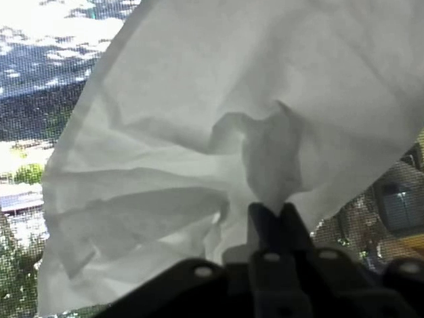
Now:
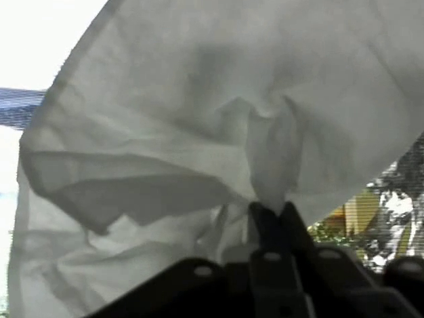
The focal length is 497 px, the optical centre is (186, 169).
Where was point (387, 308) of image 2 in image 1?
on the gripper
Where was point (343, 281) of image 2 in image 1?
on the gripper
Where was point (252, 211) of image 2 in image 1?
moved
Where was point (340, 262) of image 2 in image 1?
on the gripper
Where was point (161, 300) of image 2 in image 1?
on the gripper
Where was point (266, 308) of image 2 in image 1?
on the gripper
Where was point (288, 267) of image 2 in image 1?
on the gripper
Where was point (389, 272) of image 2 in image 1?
on the gripper
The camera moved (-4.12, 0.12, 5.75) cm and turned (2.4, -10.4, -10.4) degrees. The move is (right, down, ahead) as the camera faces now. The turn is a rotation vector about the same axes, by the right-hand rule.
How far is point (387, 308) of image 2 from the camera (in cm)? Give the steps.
In image 1: it moves with the camera, so can't triangulate
Depth by eye ≈ 9.8 cm
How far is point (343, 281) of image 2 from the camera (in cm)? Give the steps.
In image 1: it moves with the camera, so can't triangulate
Depth by eye ≈ 11.3 cm
